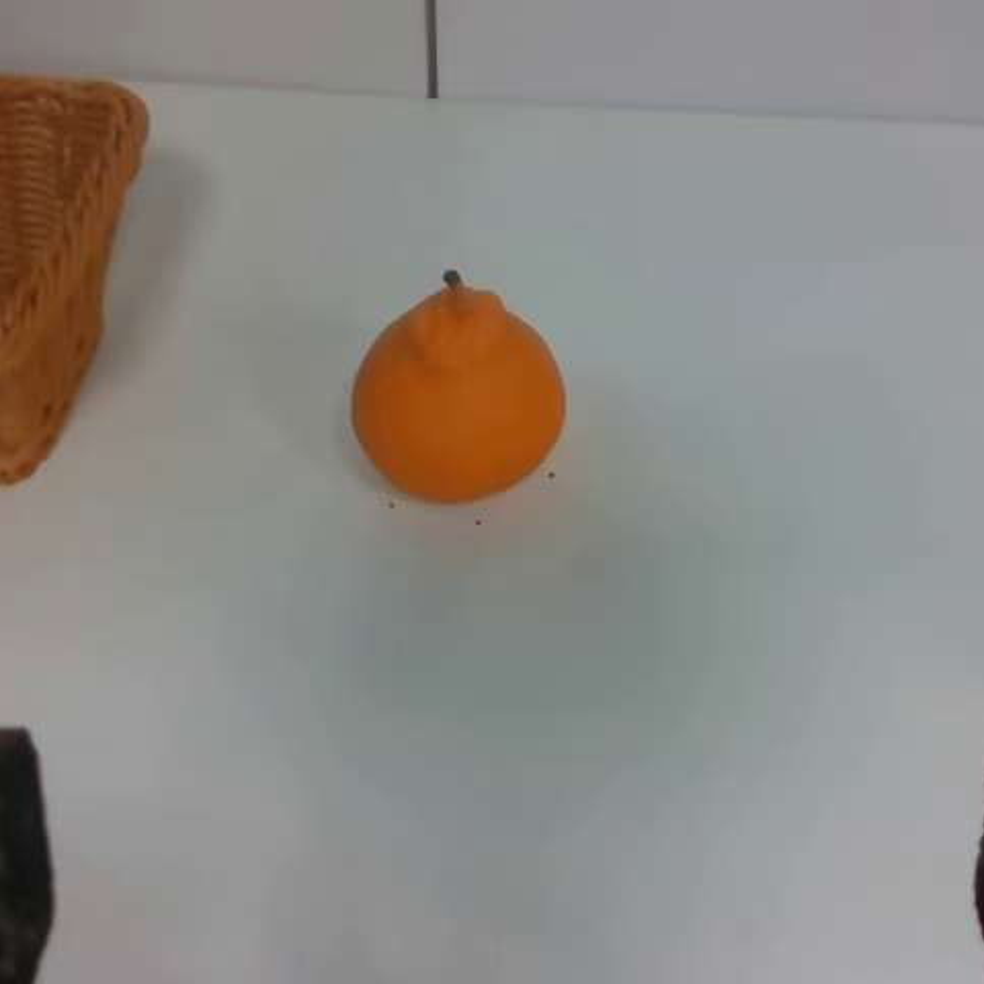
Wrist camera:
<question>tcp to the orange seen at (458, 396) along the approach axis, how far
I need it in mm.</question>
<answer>335</answer>
